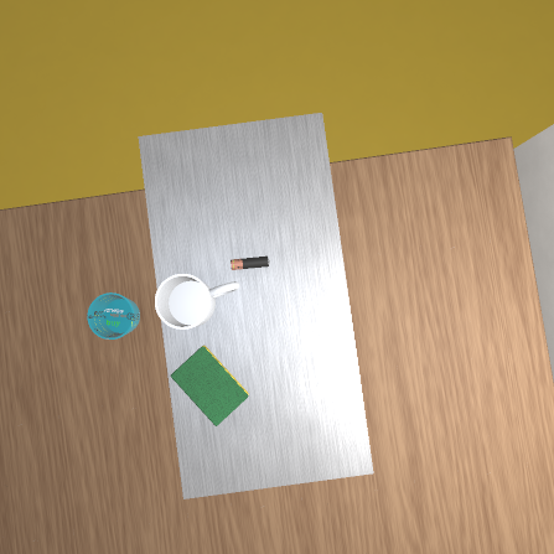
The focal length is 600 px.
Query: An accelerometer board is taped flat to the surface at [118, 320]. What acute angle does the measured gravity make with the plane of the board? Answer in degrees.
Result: About 90°.
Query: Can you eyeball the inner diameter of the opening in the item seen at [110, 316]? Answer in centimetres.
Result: About 5.4 cm.
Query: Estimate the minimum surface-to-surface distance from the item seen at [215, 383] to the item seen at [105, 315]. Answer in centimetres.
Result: About 7.6 cm.
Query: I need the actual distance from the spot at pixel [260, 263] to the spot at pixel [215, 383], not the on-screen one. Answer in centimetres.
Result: About 16.7 cm.
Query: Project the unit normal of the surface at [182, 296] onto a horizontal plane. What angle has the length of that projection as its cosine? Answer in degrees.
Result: About 90°.
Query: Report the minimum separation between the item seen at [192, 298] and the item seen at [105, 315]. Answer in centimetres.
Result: About 3.3 cm.
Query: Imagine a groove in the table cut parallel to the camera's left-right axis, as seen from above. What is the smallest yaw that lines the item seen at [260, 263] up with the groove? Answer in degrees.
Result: About 6°.
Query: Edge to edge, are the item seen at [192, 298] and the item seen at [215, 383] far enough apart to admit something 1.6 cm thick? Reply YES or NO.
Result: YES.
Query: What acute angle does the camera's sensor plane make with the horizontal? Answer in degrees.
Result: About 4°.
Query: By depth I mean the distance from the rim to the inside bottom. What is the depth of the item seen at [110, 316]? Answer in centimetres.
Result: About 5.9 cm.
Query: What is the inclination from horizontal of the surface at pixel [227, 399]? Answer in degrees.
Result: About 0°.
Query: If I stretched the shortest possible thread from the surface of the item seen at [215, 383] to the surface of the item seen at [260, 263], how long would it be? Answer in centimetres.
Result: About 10.6 cm.
